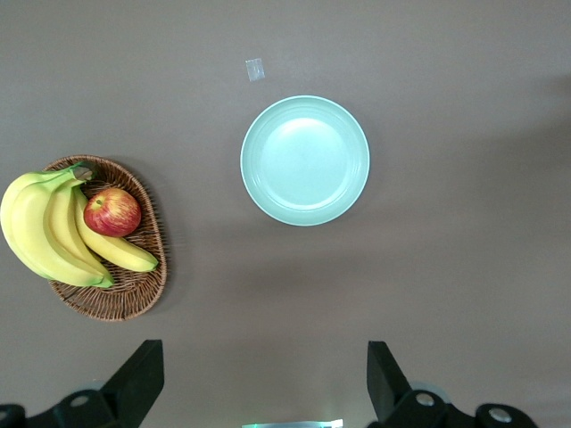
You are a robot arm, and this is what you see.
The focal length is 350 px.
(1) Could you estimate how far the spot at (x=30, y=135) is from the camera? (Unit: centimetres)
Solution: about 54.8 cm
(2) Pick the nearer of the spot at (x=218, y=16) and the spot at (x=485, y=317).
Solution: the spot at (x=218, y=16)
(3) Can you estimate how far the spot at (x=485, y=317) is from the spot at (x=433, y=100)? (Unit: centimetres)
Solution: about 38.6 cm
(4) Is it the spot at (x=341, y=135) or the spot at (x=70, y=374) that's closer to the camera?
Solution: the spot at (x=341, y=135)
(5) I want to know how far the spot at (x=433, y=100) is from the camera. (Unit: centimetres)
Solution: about 52.9 cm
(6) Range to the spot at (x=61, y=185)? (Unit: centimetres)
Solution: about 48.5 cm
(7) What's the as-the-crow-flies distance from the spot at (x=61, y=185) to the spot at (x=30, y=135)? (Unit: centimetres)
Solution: about 14.0 cm
